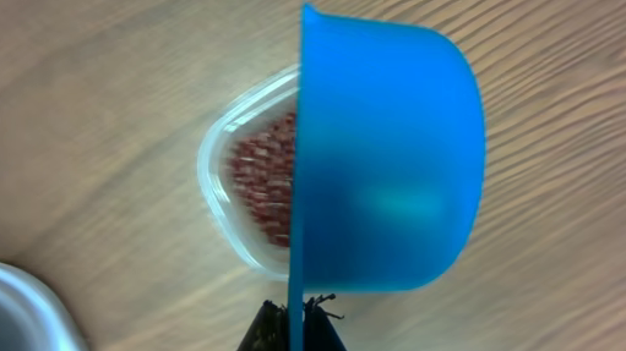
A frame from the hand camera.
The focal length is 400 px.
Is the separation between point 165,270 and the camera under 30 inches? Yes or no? Yes.
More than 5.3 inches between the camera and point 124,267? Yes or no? Yes.
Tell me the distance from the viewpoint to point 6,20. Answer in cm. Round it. 30 centimetres or so.
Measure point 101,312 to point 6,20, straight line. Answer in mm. They're about 240 millimetres apart.
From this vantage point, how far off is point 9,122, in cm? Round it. I'd say 30 centimetres.
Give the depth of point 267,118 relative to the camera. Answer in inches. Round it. About 10 inches.
